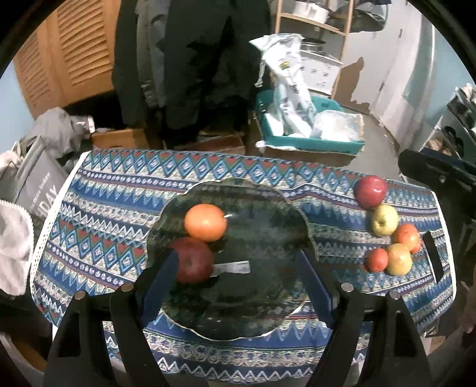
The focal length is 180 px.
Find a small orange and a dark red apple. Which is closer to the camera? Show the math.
Small orange: at (205, 222), depth: about 26.0 cm
Dark red apple: at (195, 257), depth: about 22.5 cm
Comparison: 22.5 < 26.0
Closer: dark red apple
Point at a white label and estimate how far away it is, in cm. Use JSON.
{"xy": [240, 268], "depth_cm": 27.2}
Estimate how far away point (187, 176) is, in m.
0.351
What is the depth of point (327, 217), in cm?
30.1
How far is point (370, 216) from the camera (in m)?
0.330
